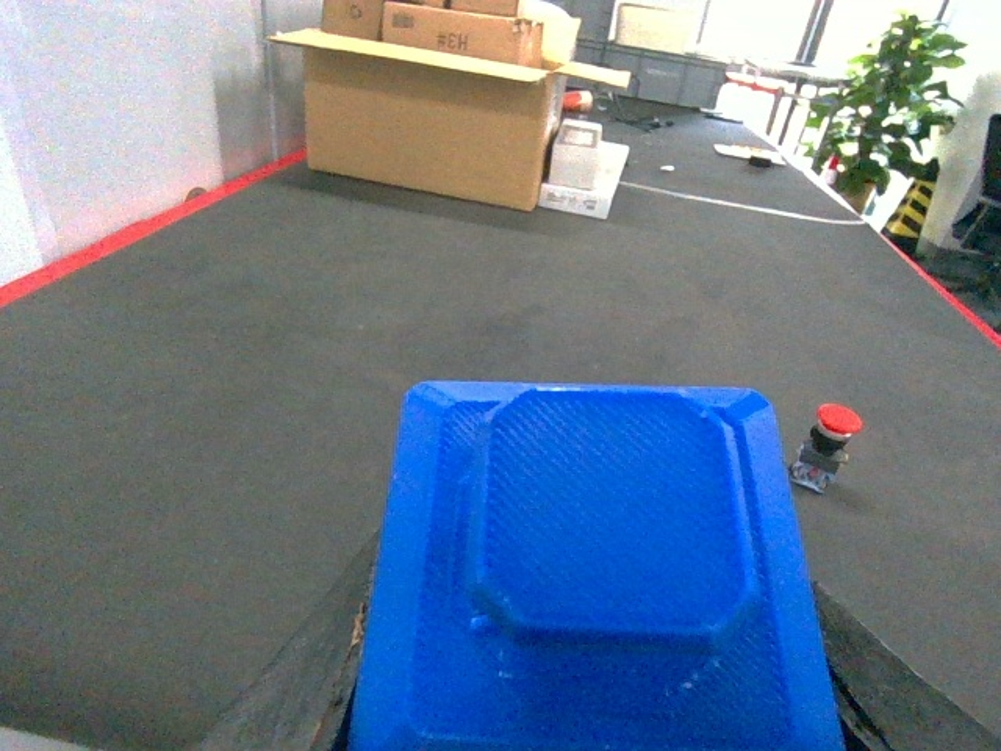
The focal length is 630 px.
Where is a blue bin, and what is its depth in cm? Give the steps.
Pixel: (591, 585)
Opposite edges: (377, 566), (804, 566)
Size in pixels = 804 − 377 = 427 px
True size ≈ 4.6 cm
Distance from the camera = focal length × true size ÷ size in pixels = 630 × 4.6 ÷ 427 = 6.8 cm
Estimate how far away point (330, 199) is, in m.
1.138
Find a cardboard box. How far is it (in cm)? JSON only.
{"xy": [488, 38], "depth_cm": 109.9}
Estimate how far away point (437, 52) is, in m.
1.075
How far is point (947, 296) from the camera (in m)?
1.131
